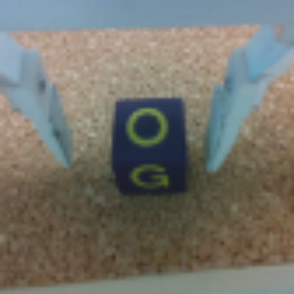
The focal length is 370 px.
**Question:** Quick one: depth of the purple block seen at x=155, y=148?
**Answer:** 16.7 centimeters.

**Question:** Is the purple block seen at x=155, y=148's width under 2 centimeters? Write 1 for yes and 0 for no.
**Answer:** 0

